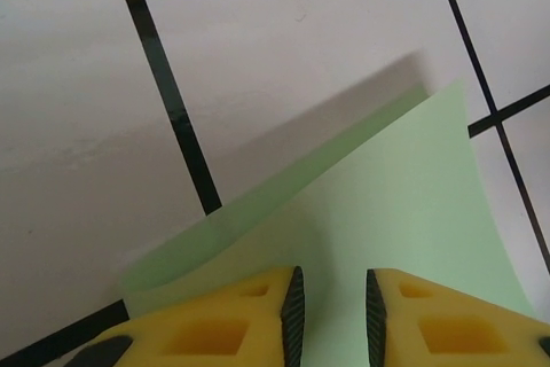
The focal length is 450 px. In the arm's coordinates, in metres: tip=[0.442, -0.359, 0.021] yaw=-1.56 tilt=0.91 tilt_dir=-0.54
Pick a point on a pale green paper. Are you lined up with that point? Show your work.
Pale green paper: at (402, 205)
Going straight down, the gripper lands at: (312, 285)
Gap right in the image ≈ 0.027 m
Gap up in the image ≈ 0.019 m
Image right, in the arm's axes = (cos(yaw), sin(yaw)) = (cos(-1.56), sin(-1.56)) = (0.011, -1.000)
Image up, in the arm's axes = (-sin(yaw), cos(yaw)) = (1.000, 0.011)
Move = gap right × image right + gap up × image up = 0.027 × (0.011, -1.000) + 0.019 × (1.000, 0.011) = (0.019, -0.027) m
New position = tip + move = (0.442, -0.359) + (0.019, -0.027) = (0.461, -0.386) m
Distance to move = √(0.019² + (-0.027)²) = 0.033 m
Lined up (within 0.02 m)? 0.033 ≥ 0.02, so no
